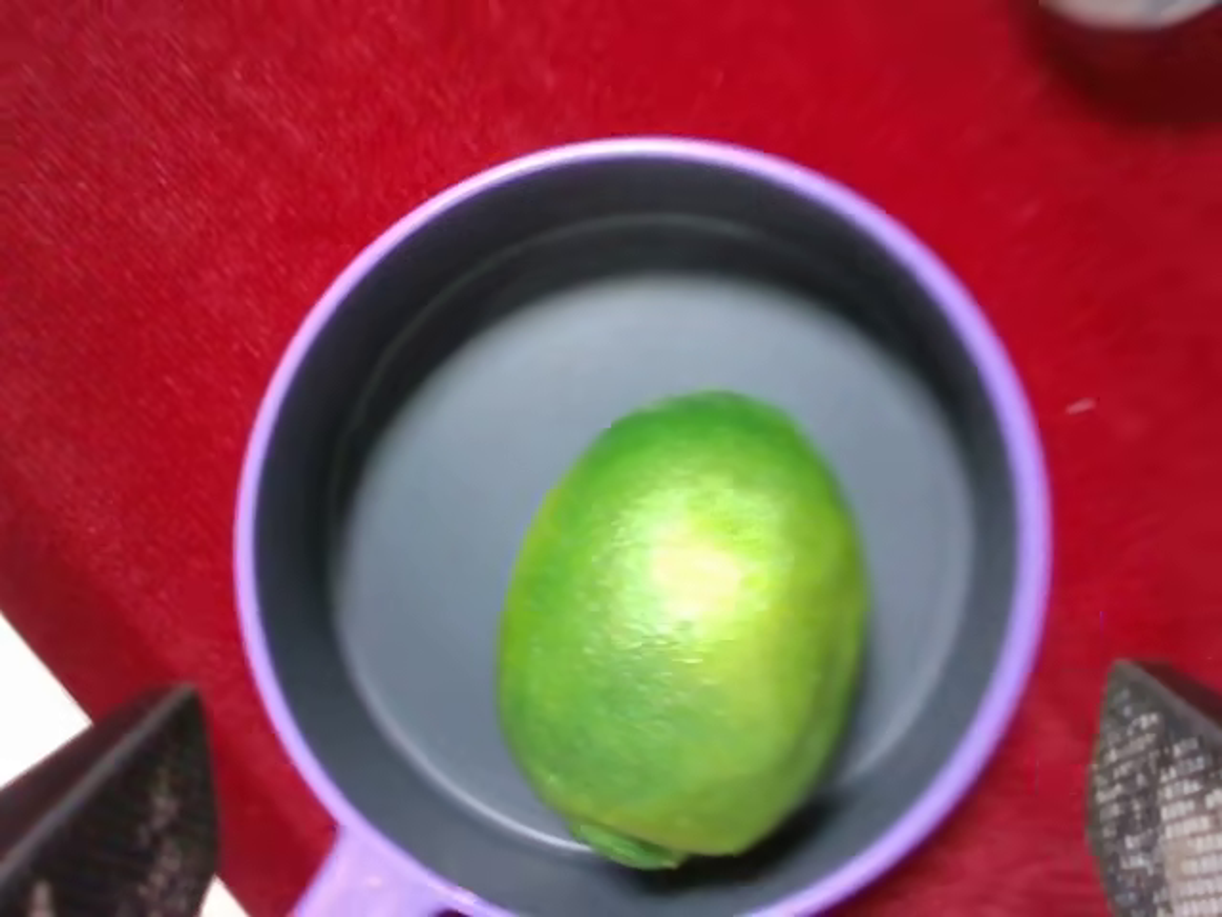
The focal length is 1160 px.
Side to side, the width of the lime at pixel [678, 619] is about 6.4 centimetres.
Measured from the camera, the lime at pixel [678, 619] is 18.5 centimetres away.
